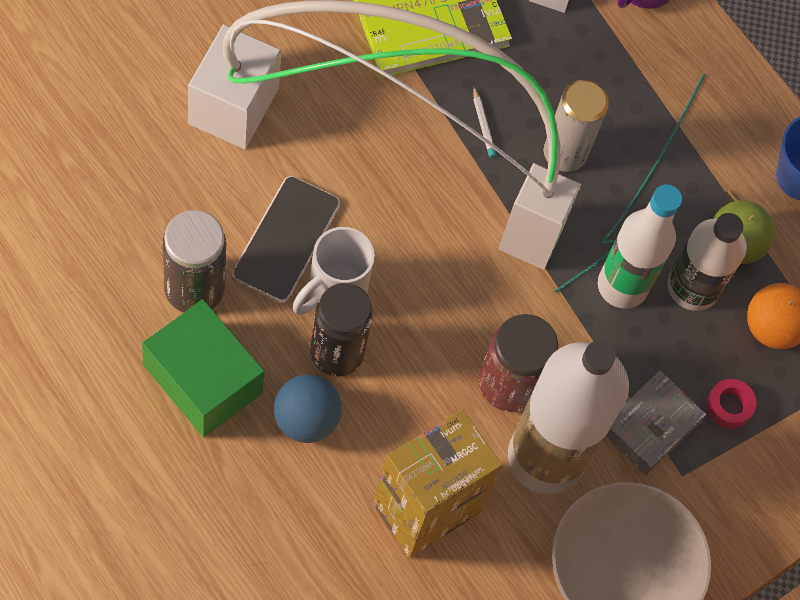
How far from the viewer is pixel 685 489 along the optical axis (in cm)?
217.8

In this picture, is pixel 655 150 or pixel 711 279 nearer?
pixel 711 279

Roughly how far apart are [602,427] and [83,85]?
29.96 inches

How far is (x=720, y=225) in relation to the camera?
6.962ft

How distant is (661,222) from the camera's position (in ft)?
6.813

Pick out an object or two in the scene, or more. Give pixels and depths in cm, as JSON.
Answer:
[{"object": "ball", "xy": [307, 408], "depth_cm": 209.6}]

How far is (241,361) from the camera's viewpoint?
83.06 inches

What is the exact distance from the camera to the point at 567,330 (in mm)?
2238

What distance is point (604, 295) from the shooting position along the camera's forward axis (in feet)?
7.387

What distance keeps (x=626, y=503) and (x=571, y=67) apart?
21.82 inches

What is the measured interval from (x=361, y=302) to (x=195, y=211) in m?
0.202

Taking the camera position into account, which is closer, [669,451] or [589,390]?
[589,390]

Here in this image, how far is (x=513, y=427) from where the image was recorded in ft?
7.174

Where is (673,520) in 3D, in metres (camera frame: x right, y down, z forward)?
(0.296, 0.238, 2.129)

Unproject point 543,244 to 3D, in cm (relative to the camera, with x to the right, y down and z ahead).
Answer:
(16.1, -6.2, 220.8)

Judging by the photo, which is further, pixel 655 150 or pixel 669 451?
pixel 655 150

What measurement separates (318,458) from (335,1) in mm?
494

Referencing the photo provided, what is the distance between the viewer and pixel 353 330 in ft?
6.788
